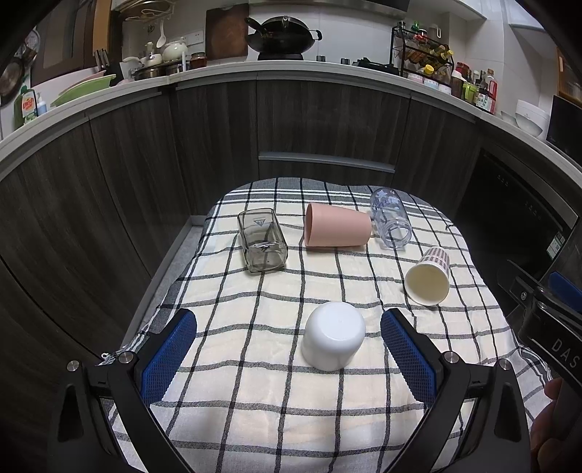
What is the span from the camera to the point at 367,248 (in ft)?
1.271

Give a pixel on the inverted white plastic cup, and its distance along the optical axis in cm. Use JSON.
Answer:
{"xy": [333, 334], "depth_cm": 19.9}

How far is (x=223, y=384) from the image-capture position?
0.209 m

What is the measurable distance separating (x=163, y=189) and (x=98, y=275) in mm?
470

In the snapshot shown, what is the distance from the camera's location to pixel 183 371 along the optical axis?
213 mm

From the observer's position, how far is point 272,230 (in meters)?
0.325

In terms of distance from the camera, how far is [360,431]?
170mm

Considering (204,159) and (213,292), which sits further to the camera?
(204,159)

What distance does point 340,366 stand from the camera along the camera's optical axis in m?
0.222

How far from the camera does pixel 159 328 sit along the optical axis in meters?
0.251

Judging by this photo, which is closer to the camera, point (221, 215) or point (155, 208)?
point (221, 215)

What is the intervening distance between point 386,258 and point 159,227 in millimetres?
845

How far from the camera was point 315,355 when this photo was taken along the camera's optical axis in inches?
8.36

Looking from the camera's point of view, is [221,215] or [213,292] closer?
[213,292]

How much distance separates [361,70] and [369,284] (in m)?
0.720

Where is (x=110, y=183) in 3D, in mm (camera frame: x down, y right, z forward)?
(-192, -537, 493)

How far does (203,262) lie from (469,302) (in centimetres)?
46.9

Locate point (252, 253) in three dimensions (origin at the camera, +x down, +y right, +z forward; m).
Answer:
(0.008, -0.050, 0.307)
